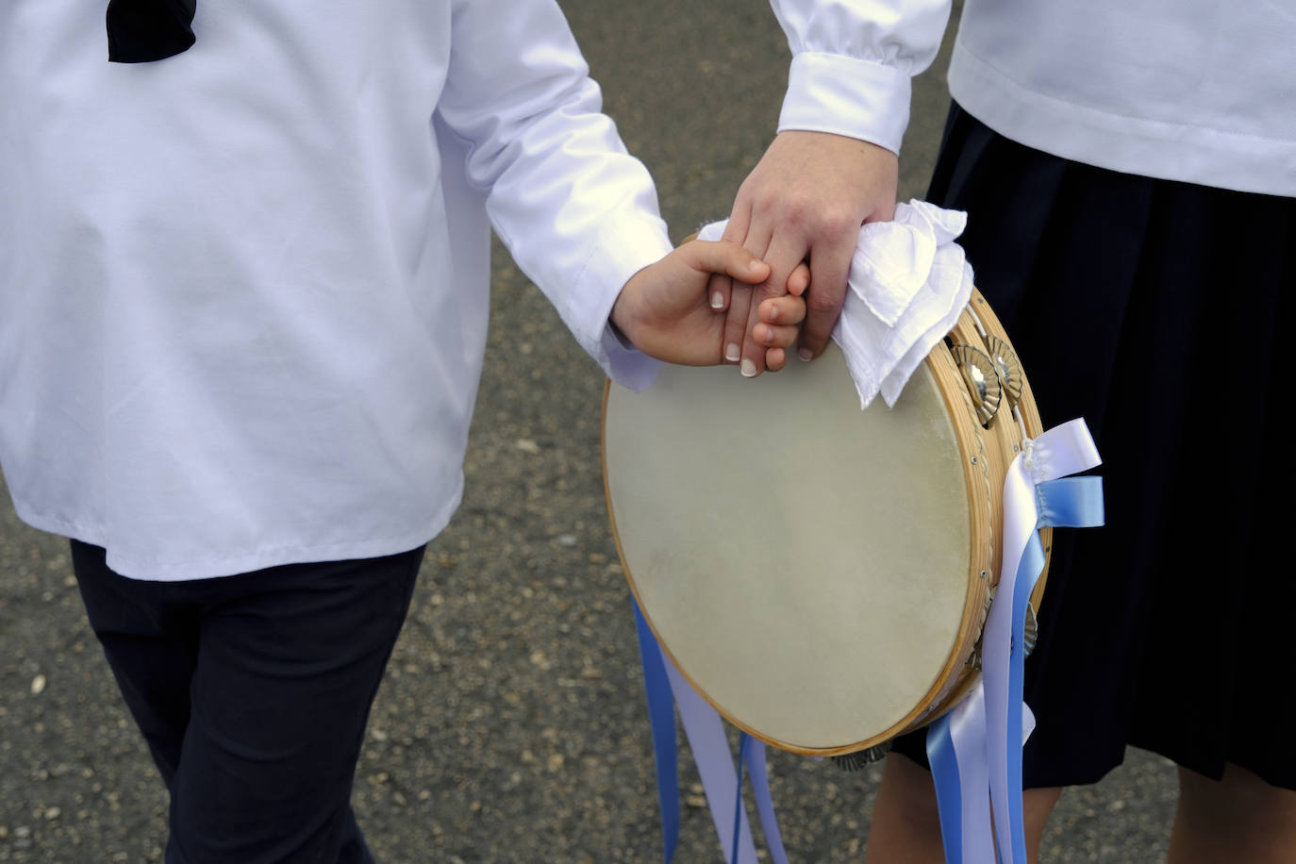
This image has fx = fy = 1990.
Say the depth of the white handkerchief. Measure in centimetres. 97.3 cm
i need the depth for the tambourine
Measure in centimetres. 108.2 cm
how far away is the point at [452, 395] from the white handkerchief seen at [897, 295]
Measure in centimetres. 26.5 cm
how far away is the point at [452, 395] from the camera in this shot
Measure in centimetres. 109.5 cm
